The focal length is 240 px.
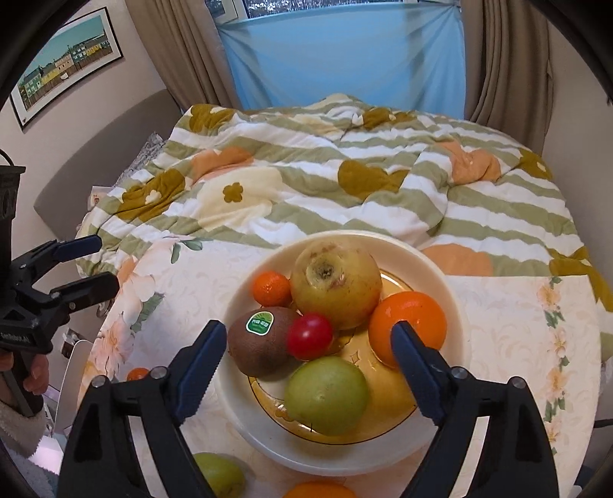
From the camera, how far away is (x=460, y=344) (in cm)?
13.6

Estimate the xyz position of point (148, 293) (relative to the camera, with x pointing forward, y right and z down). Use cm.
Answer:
(27.0, -22.0, 4.4)

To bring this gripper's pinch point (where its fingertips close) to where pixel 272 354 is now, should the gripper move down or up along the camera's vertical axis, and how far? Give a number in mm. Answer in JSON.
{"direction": "down", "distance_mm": 29}

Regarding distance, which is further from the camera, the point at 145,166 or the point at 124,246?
the point at 145,166

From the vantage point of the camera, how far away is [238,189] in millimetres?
628

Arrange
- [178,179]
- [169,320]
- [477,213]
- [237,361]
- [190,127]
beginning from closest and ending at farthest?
[237,361], [169,320], [477,213], [178,179], [190,127]

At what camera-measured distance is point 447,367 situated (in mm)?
71

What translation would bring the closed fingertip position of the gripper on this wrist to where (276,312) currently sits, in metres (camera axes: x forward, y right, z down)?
(0.042, -0.024, 0.002)

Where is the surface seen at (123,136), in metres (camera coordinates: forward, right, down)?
(0.868, -1.026, -0.698)

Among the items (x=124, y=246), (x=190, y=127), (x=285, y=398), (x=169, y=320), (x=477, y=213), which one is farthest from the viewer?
(x=190, y=127)

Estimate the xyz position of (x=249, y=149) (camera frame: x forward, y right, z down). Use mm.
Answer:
(731, -198, -386)

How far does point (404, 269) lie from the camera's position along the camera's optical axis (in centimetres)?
19.6

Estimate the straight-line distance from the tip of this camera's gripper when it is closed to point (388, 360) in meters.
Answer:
0.067

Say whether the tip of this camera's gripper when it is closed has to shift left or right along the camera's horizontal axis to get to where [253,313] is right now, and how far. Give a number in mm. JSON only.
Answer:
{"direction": "left", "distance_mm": 43}

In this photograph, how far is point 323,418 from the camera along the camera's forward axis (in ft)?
0.382

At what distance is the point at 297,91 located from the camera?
1.111m

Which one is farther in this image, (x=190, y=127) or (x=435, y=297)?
(x=190, y=127)

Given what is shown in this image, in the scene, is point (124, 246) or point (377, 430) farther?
point (124, 246)

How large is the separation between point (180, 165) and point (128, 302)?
694 mm

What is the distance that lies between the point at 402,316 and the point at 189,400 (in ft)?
0.433

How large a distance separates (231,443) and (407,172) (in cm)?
65.3

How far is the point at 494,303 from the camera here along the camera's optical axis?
7.02 inches

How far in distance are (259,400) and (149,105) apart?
64.23 inches

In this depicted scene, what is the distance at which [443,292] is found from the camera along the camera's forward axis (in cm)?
16.5

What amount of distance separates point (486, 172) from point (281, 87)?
1.198 meters

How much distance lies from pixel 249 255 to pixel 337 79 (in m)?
1.240

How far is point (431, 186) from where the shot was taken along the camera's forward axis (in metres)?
0.469
